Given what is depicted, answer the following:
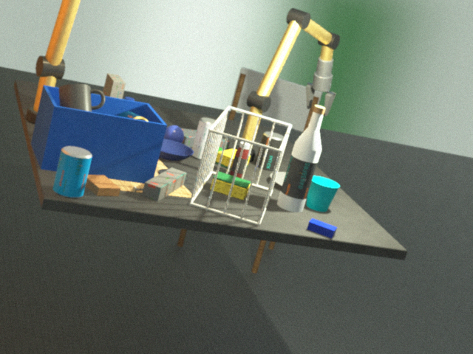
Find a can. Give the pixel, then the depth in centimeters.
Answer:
(72, 172), 211.5 centimeters

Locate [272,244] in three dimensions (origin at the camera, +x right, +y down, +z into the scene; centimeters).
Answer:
(18.3, 34.5, 455.8)

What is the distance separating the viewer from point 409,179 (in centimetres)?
677.4

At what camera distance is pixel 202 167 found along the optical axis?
92.14 inches

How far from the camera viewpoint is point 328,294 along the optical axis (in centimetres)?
419.9

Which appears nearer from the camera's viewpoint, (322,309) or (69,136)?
(69,136)

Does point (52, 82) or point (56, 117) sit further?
point (52, 82)

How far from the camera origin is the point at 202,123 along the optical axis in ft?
8.917

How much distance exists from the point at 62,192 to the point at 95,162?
21.2cm

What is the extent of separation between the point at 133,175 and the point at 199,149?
1.334 feet

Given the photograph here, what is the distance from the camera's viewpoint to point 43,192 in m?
2.129

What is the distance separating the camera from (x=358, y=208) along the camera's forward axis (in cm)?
271.0

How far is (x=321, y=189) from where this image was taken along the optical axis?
2.542 metres

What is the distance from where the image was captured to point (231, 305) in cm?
379.8

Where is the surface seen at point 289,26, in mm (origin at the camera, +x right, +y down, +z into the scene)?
(168, -477, 2836)

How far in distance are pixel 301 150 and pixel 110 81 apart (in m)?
0.660

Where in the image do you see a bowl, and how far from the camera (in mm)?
(174, 150), 2731 mm

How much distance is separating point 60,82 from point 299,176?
4599mm

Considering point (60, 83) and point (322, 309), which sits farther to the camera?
point (60, 83)
